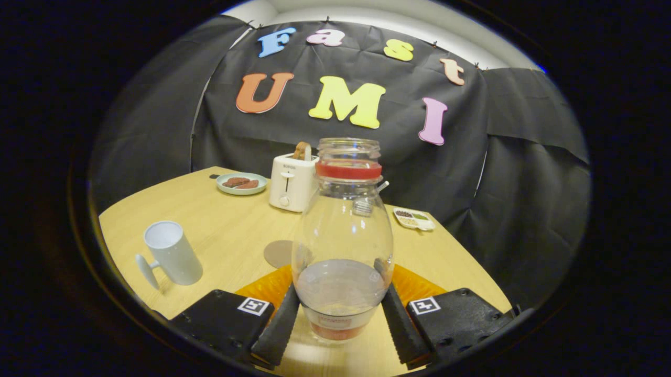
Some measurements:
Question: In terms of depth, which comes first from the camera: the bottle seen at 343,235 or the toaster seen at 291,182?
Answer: bottle

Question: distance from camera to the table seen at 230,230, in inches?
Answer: 13.3

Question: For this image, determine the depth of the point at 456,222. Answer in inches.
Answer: 34.1

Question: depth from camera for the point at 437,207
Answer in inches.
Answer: 33.0

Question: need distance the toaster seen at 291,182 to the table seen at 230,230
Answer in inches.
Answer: 8.7

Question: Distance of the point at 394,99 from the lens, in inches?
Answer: 28.0

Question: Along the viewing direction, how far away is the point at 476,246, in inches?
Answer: 28.4

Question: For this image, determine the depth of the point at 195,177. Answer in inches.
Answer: 22.4

